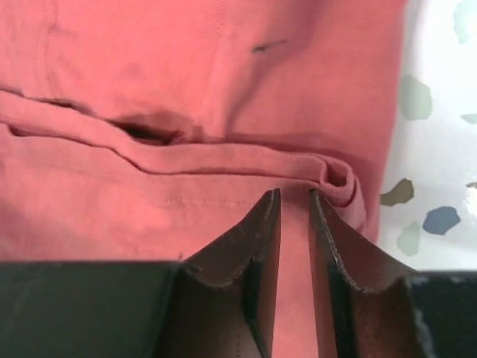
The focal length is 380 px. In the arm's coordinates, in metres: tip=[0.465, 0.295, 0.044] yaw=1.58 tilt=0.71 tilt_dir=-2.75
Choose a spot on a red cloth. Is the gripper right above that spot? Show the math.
Red cloth: at (240, 37)
Where the gripper would land: (300, 191)
Offset right in the picture ≈ -0.019 m
Offset up in the picture ≈ 0.061 m
Picture right, in the arm's axes = (cos(yaw), sin(yaw)) = (cos(1.58), sin(1.58)) = (-0.009, 1.000)
Picture up, in the arm's axes = (-sin(yaw), cos(yaw)) = (-1.000, -0.009)
Move = offset right * picture right + offset up * picture up = -0.019 * (-0.009, 1.000) + 0.061 * (-1.000, -0.009) = (-0.061, -0.020) m
New position = tip + move = (0.465, 0.295) + (-0.061, -0.020) = (0.404, 0.275) m
Distance to move = sqrt((-0.061)^2 + (-0.020)^2) = 0.064 m
Lined up (within 0.02 m)? 0.064 >= 0.02, so no
